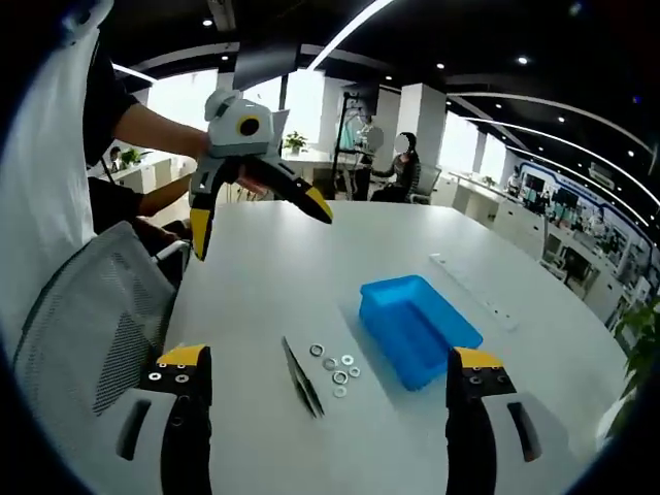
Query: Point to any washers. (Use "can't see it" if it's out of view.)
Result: <339, 376>
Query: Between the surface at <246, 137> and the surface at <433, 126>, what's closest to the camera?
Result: The surface at <246, 137>
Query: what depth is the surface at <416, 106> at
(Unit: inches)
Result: Approximately 129 inches
